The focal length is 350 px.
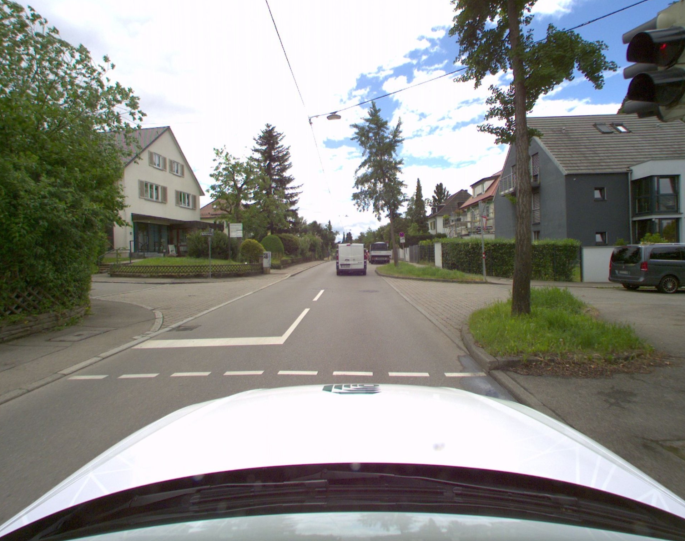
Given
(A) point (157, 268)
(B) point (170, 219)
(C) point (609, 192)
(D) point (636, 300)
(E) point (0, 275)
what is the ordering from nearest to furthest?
1. (E) point (0, 275)
2. (D) point (636, 300)
3. (A) point (157, 268)
4. (C) point (609, 192)
5. (B) point (170, 219)

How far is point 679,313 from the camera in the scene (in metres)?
7.47

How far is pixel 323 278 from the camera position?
59.9 ft

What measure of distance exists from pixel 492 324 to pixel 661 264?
1246 centimetres

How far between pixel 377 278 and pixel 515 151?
12250mm

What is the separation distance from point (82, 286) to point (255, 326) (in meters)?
4.36

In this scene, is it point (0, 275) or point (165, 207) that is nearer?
point (0, 275)

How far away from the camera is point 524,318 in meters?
5.96

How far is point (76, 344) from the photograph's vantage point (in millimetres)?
5940

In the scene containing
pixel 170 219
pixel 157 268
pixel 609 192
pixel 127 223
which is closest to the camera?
pixel 127 223

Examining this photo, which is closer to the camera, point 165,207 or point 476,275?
point 476,275

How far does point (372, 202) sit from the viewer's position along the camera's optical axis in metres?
22.7

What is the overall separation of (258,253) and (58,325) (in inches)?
790

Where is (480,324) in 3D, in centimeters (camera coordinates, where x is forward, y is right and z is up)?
(549, 219, -84)

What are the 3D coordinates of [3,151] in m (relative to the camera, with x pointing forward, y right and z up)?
(6.39, -6.28, 2.19)

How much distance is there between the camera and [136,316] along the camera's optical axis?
8.19 meters

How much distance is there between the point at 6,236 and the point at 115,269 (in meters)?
2.19

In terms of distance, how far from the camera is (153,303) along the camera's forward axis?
10.6 meters

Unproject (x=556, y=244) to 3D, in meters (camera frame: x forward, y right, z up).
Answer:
(16.57, 10.38, 1.27)

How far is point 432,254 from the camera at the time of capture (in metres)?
26.2

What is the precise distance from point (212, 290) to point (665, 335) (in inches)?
530

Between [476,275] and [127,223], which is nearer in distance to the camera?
[127,223]

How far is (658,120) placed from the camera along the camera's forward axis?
2.60 m
